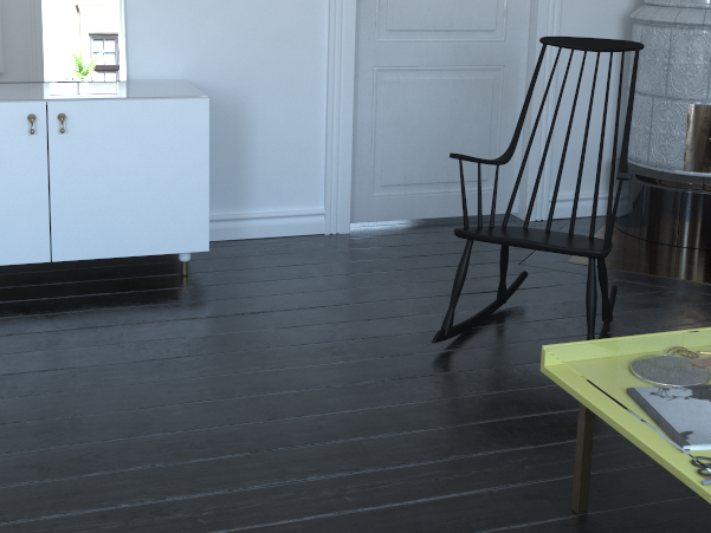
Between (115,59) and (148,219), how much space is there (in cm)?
77

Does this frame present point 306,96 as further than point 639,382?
No

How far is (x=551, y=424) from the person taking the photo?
302 cm

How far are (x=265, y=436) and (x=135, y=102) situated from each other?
156 cm

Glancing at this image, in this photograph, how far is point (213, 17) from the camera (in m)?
4.42

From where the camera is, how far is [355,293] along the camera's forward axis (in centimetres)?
406

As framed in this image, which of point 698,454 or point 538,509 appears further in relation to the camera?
point 698,454

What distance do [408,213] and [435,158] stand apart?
0.30 meters

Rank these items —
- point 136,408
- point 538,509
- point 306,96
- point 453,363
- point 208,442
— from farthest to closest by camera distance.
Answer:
point 306,96, point 453,363, point 136,408, point 208,442, point 538,509

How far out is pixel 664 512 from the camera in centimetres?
258

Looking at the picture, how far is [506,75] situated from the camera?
501cm

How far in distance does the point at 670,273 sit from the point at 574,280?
0.45m

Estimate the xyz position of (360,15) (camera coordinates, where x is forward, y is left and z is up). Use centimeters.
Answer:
(469, -2, 115)

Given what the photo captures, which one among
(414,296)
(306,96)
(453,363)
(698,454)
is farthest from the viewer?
(698,454)

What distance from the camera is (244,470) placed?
2714 mm

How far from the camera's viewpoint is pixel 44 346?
11.4ft

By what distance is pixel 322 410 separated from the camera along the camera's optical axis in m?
3.07

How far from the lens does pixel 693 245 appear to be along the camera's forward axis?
189 inches

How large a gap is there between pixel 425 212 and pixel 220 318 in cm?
162

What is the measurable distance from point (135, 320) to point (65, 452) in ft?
3.20

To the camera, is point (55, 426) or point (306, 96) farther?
point (306, 96)

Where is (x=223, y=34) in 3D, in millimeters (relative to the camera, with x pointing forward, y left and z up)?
(4453, 577, 1007)

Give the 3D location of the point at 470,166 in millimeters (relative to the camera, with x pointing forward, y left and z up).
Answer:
(5093, -563, 494)
